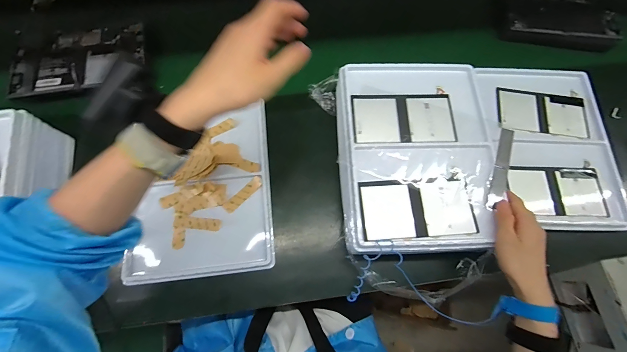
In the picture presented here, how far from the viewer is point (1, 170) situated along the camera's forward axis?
1.297 feet

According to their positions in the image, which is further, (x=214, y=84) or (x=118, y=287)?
(x=118, y=287)

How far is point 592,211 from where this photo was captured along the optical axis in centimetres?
50.8

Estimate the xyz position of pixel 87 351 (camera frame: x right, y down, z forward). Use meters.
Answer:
(-0.215, 0.167, 0.266)

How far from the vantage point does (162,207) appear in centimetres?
48.6

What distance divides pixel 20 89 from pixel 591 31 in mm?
1223

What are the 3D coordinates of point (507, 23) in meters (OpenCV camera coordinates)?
(0.452, -0.355, 0.653)

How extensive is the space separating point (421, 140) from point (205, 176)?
37.7cm

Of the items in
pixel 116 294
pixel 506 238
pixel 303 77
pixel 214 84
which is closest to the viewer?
pixel 214 84

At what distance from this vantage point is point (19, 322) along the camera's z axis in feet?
0.757

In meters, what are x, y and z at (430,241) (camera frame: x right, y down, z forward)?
(0.172, 0.097, 0.414)

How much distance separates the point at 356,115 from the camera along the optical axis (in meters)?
0.477

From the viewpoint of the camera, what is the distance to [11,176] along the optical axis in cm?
40.2

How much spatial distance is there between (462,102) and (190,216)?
1.706 ft

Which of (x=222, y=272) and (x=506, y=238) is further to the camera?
(x=222, y=272)

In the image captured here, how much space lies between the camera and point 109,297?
45.4 cm

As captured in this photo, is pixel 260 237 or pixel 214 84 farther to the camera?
pixel 260 237

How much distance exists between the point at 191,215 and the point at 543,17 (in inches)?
34.62

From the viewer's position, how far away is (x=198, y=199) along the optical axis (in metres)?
0.498

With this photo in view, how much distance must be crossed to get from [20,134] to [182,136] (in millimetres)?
348

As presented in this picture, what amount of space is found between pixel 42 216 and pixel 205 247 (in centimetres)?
25.0

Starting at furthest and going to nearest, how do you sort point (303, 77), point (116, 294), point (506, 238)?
point (303, 77) → point (116, 294) → point (506, 238)

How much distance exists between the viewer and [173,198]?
0.495 m
